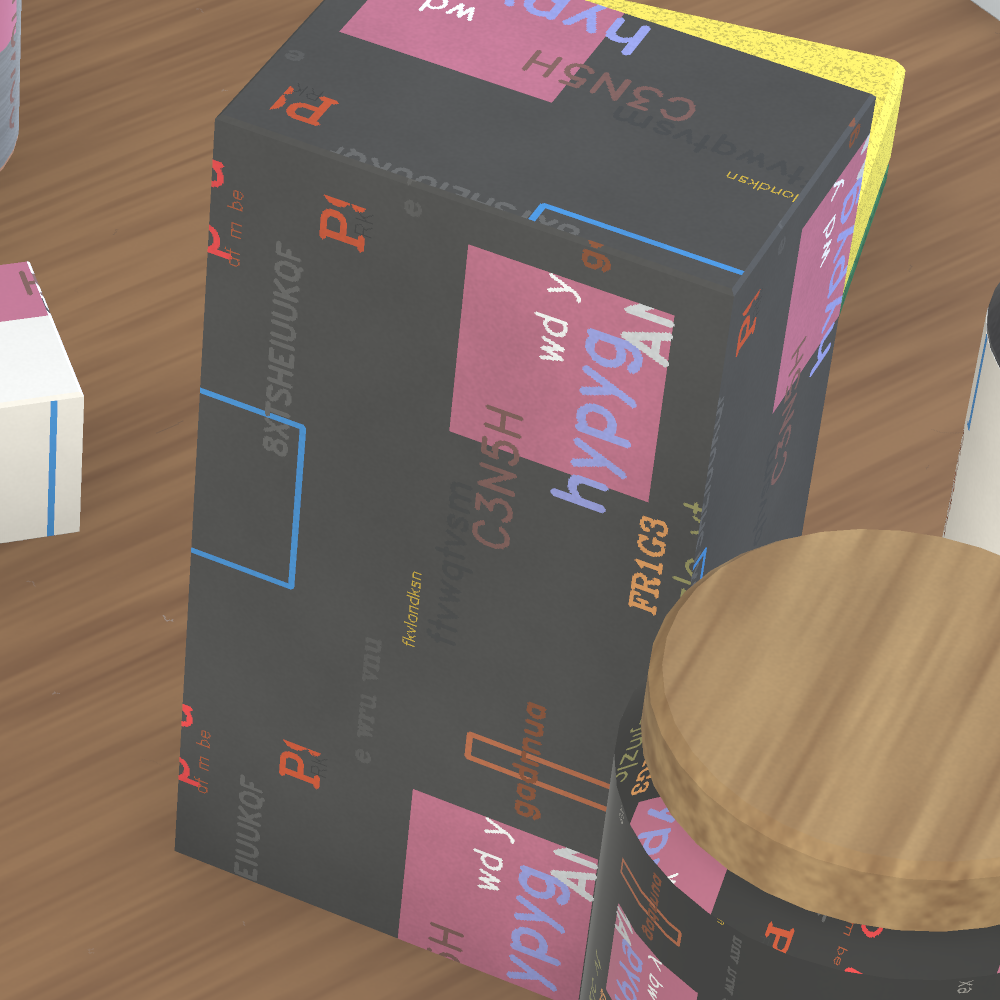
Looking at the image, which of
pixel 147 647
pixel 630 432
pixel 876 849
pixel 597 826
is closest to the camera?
pixel 876 849

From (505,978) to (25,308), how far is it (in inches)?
7.23

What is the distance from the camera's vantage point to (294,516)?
80.8 cm

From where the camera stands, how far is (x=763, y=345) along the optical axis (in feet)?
2.517

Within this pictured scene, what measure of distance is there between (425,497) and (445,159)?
66mm

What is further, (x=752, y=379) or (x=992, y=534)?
(x=992, y=534)

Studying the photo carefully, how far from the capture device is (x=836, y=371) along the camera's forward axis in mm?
1007

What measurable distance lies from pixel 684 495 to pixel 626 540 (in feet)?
0.055

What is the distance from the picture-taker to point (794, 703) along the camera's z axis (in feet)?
2.316

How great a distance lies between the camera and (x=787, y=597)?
28.54 inches

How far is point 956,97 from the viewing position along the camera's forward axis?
1092mm

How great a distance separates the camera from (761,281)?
75.0cm

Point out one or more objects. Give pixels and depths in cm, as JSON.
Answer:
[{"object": "box", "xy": [486, 439], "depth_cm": 77.7}]

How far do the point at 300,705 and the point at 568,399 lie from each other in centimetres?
10.2

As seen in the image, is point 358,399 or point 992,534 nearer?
point 358,399

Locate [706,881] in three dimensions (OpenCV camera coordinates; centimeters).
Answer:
(3.2, 5.9, 69.9)

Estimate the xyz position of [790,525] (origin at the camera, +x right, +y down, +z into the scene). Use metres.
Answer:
(0.054, 0.005, 0.836)

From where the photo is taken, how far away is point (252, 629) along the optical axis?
0.829m
